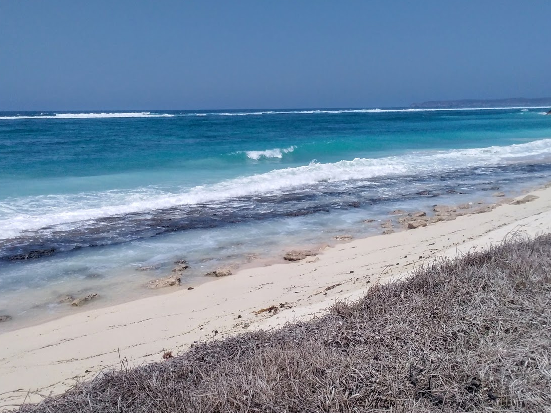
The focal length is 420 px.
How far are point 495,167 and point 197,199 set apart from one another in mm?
14308

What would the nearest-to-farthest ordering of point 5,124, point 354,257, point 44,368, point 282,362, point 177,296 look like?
point 282,362, point 44,368, point 177,296, point 354,257, point 5,124

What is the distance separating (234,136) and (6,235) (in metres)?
27.4

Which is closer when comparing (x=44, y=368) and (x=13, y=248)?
(x=44, y=368)

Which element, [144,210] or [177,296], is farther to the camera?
[144,210]

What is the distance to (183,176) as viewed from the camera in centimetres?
1741

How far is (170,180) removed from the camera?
16.3 m

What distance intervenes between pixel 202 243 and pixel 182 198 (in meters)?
4.55

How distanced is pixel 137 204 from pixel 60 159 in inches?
460

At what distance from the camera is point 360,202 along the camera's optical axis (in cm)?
1276

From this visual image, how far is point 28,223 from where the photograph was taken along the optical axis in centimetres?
1043

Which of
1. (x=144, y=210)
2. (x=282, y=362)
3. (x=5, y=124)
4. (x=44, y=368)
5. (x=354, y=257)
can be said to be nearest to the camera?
(x=282, y=362)

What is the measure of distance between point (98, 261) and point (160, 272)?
1410 mm

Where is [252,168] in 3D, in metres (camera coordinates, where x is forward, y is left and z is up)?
(19.93, 1.06, 1.79)

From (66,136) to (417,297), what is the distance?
36047mm

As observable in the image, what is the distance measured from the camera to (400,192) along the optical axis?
14.1m

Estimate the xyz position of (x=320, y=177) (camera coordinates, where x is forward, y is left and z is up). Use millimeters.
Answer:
(16994, -1821, 1172)

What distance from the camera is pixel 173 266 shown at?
773cm

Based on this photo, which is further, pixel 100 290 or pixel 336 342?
pixel 100 290

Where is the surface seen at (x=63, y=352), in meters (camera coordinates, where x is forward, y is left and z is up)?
(4.97, 2.45, -1.69)

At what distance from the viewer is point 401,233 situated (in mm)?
9243

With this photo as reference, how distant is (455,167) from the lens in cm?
1972

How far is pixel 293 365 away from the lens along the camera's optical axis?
254 centimetres
